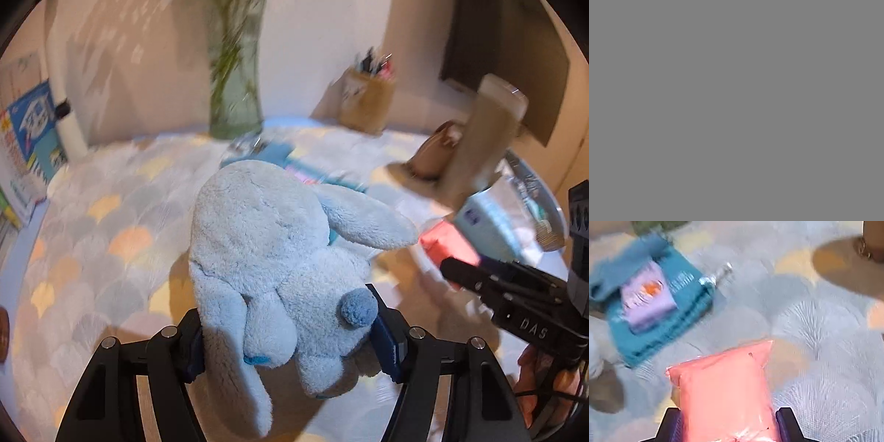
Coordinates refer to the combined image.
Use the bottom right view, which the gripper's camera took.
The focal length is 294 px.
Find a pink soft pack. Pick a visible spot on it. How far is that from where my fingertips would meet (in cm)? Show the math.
Where the fingertips would meet: pixel (727, 420), depth ~ 12.9 cm
Pink soft pack: pixel (724, 409), depth ~ 10.3 cm
Forward = object depth - fingertip depth = 10.3 - 12.9 = -2.6 cm
Right of the fingertips ~ -0.1 cm
Down from the fingertips ~ -1.2 cm
Total distance = sqrt(forward**2 + right**2 + down**2) = sqrt((-2.6)**2 + (-0.1)**2 + (-1.2)**2) = 2.9 cm
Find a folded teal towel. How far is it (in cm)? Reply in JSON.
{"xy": [670, 309], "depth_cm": 21.3}
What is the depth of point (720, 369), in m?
0.117
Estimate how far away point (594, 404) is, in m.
0.190
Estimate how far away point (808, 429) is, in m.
0.135
